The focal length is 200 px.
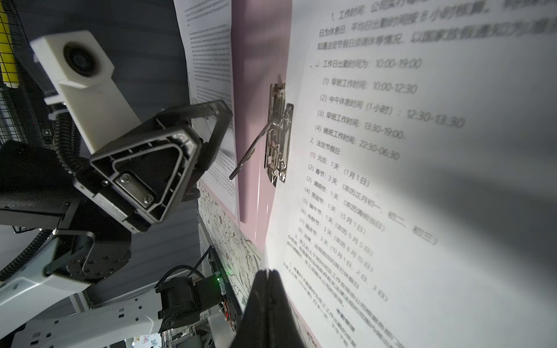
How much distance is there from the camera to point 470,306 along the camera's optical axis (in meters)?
0.084

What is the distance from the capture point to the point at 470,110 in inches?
2.94

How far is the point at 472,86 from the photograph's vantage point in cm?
7.3

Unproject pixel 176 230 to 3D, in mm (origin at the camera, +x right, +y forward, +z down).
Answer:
(-339, 719, 211)

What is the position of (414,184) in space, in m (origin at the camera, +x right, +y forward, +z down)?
(0.072, 0.096, 0.007)

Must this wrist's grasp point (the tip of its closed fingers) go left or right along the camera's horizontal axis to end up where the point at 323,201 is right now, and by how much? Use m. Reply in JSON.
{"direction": "right", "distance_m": 0.042}

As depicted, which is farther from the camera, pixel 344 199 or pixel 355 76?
pixel 344 199

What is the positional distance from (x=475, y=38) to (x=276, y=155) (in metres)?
0.143

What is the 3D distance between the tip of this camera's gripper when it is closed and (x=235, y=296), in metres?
0.403

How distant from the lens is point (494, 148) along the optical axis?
7.1 centimetres

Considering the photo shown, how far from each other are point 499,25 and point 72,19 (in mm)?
666

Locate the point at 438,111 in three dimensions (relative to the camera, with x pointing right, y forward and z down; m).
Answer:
(0.072, 0.083, -0.023)

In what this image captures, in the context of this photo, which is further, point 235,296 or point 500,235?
point 235,296

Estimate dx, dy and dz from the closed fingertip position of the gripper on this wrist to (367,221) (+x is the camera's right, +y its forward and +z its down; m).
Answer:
(0.061, 0.025, -0.021)

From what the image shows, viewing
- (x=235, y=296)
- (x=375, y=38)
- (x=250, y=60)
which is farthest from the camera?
(x=235, y=296)

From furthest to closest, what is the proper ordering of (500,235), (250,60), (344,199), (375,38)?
(250,60) > (344,199) > (375,38) > (500,235)

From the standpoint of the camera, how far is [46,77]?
14.3 cm

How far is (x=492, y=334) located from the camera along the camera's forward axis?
3.13 inches

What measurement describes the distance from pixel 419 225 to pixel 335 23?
11.4cm

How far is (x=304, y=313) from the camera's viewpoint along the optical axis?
0.198m

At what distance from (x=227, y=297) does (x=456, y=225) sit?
475mm

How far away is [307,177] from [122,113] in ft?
0.555

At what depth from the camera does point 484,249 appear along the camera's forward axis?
78mm

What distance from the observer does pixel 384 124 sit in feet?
0.333

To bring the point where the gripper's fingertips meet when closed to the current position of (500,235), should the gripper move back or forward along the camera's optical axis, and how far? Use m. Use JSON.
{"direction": "back", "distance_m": 0.020}

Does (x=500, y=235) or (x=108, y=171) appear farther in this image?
(x=108, y=171)
